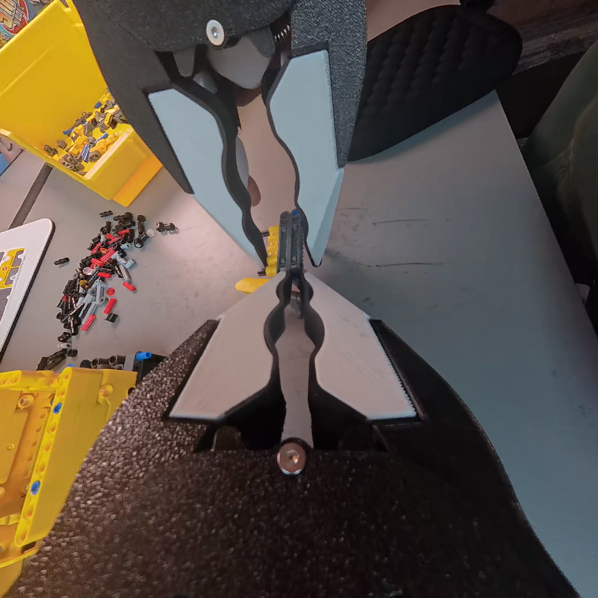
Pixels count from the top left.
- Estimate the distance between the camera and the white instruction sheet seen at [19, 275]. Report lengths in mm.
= 303
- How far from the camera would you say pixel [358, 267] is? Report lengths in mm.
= 186
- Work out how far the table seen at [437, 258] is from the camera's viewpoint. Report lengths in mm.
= 171
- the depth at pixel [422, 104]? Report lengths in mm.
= 204
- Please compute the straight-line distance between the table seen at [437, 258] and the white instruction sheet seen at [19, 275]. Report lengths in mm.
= 452
